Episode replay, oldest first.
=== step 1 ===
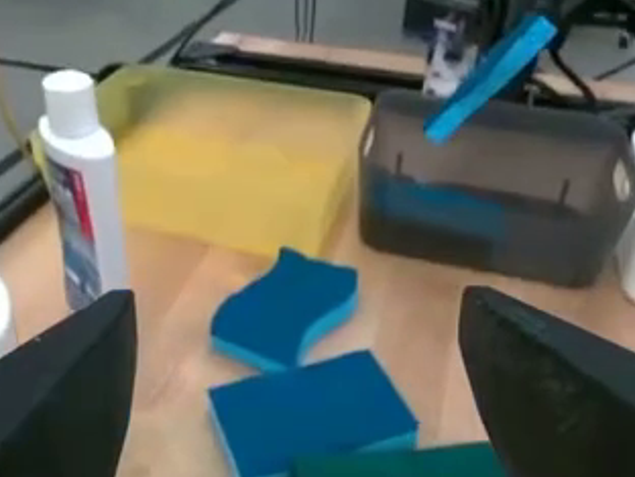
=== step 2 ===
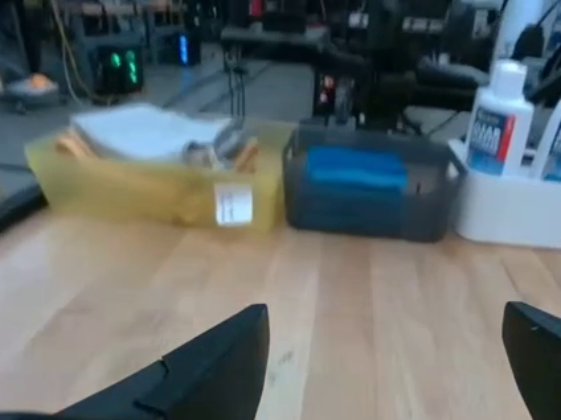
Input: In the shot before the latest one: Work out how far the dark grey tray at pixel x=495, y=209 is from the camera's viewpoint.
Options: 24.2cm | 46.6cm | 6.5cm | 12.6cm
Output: 46.6cm
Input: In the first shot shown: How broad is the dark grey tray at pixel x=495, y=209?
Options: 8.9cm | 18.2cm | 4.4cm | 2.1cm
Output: 18.2cm
